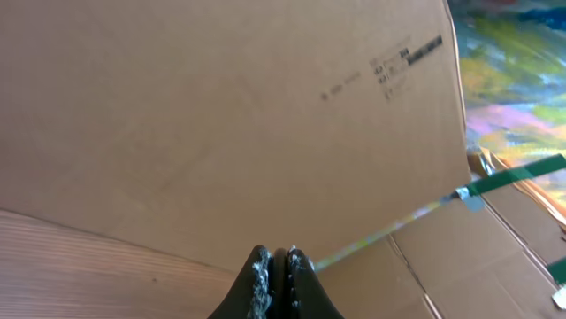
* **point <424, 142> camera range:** 67.4 cm
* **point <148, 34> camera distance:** 34.9 cm
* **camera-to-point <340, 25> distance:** 41.6 cm
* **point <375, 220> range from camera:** 91.2 cm
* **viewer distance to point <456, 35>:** 122.3 cm
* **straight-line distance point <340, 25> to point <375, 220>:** 66.2 cm
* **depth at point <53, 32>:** 32.0 cm
